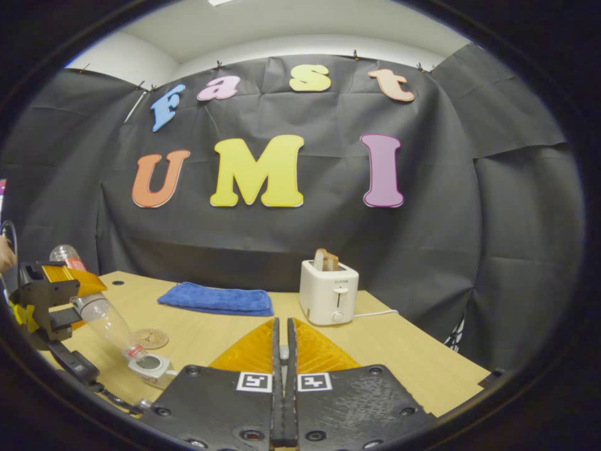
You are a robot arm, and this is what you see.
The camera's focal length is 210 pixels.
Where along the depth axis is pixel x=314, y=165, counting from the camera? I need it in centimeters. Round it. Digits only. 69
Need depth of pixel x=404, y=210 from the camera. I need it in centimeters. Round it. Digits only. 62
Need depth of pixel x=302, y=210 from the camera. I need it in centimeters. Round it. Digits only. 69
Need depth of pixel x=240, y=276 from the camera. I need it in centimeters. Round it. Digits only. 70
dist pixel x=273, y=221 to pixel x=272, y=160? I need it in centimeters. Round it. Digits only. 26
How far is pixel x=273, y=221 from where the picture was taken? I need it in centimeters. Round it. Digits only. 70
